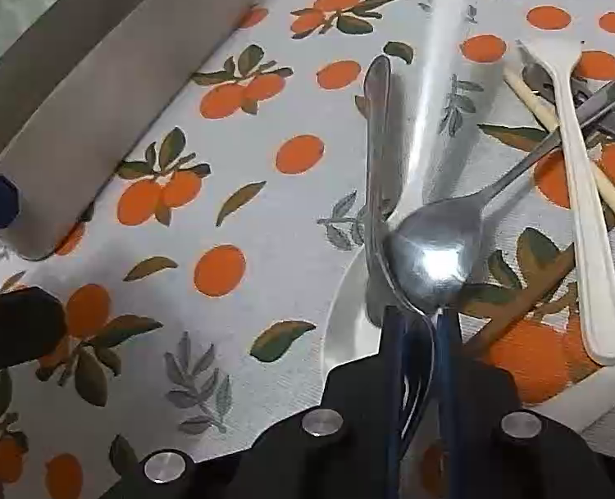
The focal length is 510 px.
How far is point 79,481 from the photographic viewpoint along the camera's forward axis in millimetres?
156

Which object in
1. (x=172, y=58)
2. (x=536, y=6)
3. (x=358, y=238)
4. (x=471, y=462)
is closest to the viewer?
(x=471, y=462)

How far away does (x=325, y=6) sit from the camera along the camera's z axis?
0.860ft

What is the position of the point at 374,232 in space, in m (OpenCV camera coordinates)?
(0.020, -0.005, 0.151)

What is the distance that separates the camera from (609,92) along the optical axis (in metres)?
0.16

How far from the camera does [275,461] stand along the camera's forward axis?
73 mm

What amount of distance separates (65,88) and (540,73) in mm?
207

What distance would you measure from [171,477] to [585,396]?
105 mm

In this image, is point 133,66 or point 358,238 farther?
point 133,66

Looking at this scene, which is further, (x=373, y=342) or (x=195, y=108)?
(x=195, y=108)

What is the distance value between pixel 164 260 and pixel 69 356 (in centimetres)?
5.8

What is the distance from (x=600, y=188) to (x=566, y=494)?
118 mm

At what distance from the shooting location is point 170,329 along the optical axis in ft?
0.58

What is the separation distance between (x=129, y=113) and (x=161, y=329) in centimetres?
11.6

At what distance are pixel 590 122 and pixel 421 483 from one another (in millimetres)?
137

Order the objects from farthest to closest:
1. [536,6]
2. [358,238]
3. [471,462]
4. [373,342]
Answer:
[536,6] > [358,238] > [373,342] > [471,462]

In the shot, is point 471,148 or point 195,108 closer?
point 471,148

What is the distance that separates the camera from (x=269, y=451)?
7.6cm

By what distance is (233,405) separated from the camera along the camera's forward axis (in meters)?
0.15

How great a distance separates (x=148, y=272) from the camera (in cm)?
19.6

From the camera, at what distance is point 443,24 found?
0.16 metres

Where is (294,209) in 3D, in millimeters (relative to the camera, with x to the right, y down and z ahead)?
(-5, -15, 188)

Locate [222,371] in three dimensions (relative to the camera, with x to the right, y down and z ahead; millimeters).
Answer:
(-29, 40, 162)
